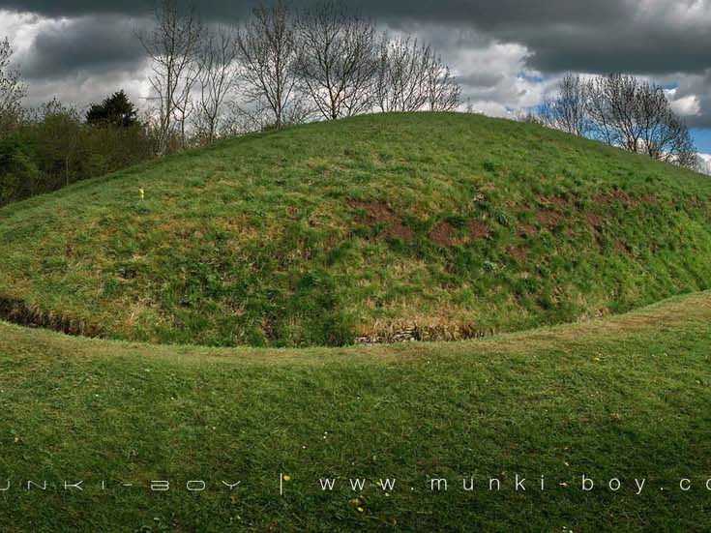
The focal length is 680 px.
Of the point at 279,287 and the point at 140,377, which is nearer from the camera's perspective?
the point at 140,377

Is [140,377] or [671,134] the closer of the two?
[140,377]

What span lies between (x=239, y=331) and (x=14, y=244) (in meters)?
7.54

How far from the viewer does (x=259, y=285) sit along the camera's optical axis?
49.1 feet

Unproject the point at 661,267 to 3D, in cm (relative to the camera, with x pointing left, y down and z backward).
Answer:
(-889, 3, -1985)

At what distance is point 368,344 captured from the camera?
1259 cm

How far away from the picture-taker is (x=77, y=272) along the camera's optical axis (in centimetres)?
1517

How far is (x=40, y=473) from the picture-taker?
6847mm

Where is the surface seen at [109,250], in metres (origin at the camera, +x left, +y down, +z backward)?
(5.87, -0.39, -16.10)

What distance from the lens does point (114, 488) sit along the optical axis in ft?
21.7

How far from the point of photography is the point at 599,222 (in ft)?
68.4

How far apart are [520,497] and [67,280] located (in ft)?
38.2

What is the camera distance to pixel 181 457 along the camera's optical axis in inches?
283

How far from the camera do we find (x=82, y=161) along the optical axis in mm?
41946

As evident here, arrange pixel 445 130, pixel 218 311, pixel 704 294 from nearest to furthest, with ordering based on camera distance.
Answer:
pixel 218 311, pixel 704 294, pixel 445 130

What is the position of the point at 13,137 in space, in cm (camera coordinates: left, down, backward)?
(1926, -723, -3786)

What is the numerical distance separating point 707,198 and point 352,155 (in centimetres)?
1457

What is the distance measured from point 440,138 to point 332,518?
2185cm

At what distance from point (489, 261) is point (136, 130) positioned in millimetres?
35234

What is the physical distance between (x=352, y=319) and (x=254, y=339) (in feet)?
6.72

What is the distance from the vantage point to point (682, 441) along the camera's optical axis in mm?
7719

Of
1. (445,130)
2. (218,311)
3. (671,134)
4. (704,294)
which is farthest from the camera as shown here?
(671,134)

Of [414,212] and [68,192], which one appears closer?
[414,212]
